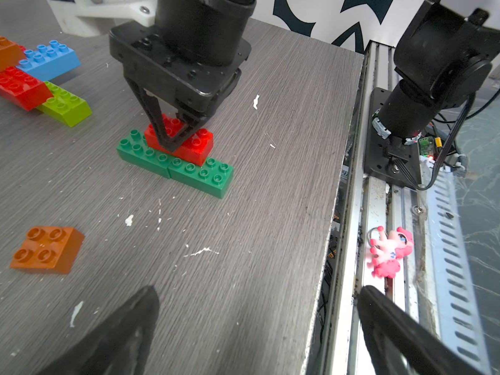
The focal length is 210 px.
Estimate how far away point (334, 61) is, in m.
0.455
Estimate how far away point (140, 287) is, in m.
0.178
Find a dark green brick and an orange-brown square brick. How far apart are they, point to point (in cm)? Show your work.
Dark green brick: at (135, 151), depth ~ 22.8 cm
Orange-brown square brick: at (47, 253), depth ~ 16.6 cm
Difference across the image ~ 9.0 cm
Depth difference = 22.8 - 16.6 = 6.2 cm
Total distance = sqrt(difference across the image**2 + depth difference**2) = sqrt(9.0**2 + 6.2**2) = 10.9 cm
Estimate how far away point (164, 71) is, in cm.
12.5
